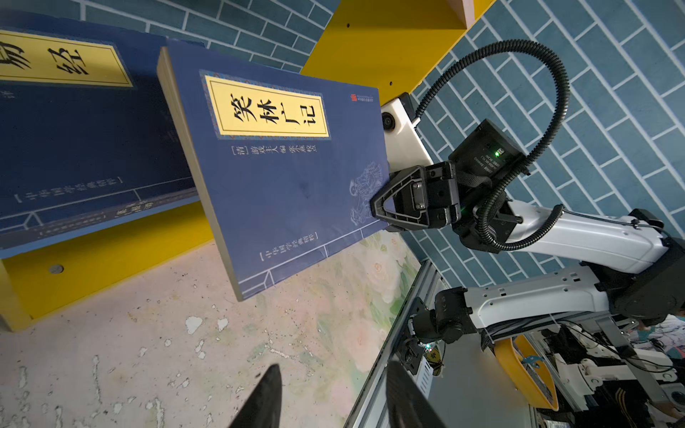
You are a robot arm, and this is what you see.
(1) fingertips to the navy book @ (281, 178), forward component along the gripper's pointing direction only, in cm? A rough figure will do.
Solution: 10 cm.
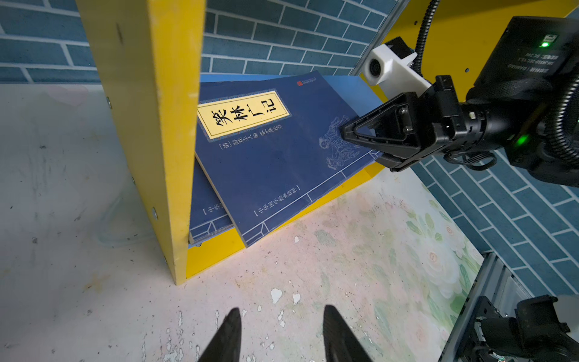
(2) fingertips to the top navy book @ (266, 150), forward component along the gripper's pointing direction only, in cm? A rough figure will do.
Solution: 13 cm.
